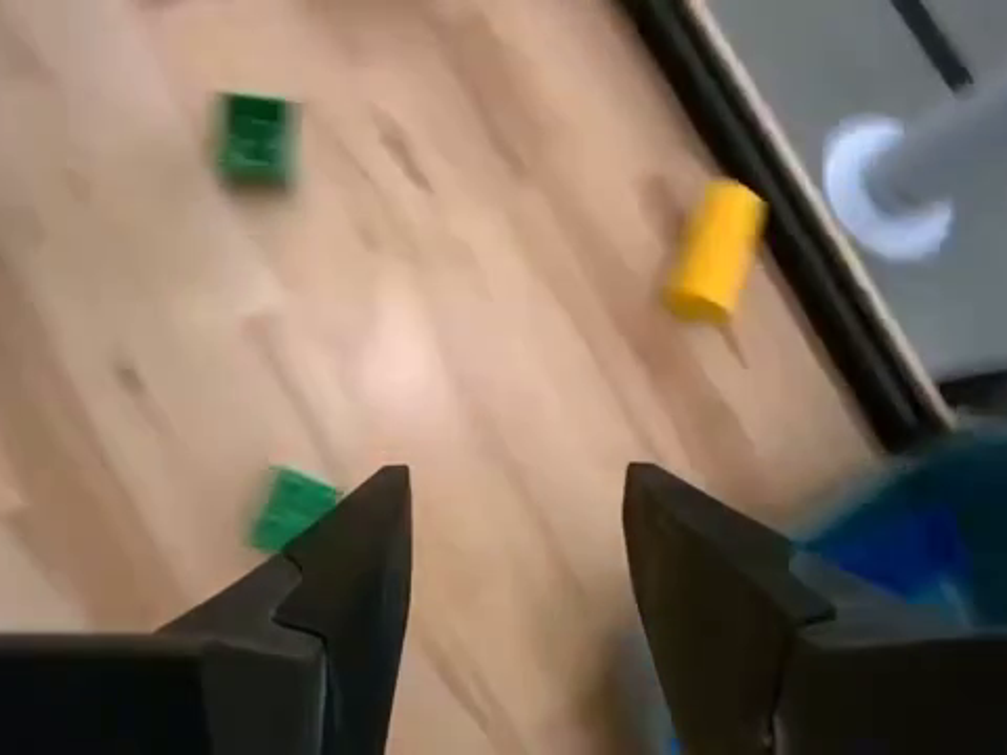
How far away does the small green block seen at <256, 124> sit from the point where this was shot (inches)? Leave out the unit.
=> 11.5
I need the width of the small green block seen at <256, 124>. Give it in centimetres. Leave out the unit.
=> 3.1
